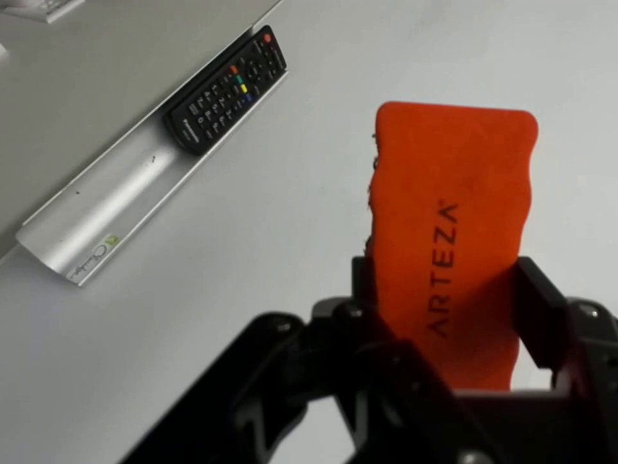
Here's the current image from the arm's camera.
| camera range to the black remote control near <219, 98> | 47 centimeters |
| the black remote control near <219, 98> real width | 6 centimeters |
